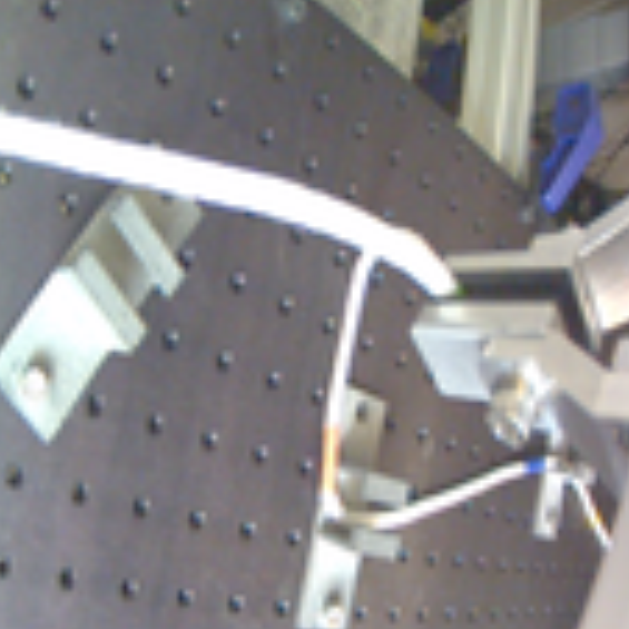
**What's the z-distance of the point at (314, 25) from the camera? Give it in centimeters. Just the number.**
26.6

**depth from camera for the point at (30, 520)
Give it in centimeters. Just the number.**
18.8

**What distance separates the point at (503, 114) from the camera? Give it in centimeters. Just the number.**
50.6

